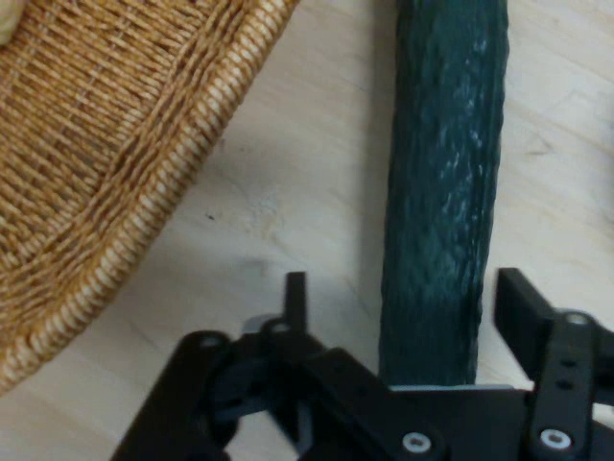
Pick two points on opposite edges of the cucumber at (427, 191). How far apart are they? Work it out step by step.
Actual size ≈ 3.5 cm
Endpoints: (389, 189), (494, 195)
Size in pixels = √((494 - 389)² + (195 - 189)²) = 105 px
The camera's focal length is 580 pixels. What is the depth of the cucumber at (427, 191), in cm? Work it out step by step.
Distance from the camera = focal length × actual size / size in pixels = 580 × 3.5 / 105 = 19.3 cm
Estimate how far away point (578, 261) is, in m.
0.226
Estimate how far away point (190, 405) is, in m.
0.112
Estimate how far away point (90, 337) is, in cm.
23.2
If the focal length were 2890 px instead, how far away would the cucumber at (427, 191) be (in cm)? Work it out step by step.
Distance from the camera = focal length × actual size / size in pixels = 2890 × 3.5 / 105 = 96.3 cm
